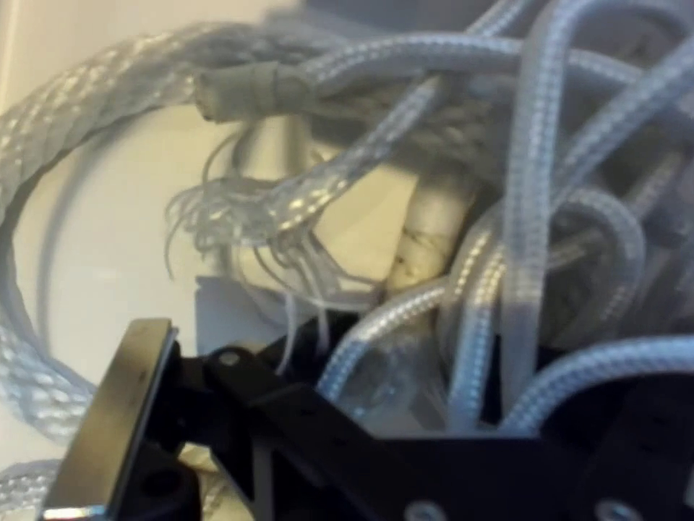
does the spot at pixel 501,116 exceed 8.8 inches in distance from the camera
no
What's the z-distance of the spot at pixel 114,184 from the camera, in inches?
The camera is 6.4 inches from the spot at pixel 114,184.
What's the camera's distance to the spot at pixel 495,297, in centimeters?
Approximately 12.9 centimeters.
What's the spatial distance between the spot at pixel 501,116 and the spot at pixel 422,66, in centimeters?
Best guess: 2.4 centimeters.
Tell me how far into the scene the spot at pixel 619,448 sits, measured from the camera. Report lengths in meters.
The camera is 0.086 meters from the spot at pixel 619,448.
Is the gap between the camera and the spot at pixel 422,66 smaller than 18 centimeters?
yes
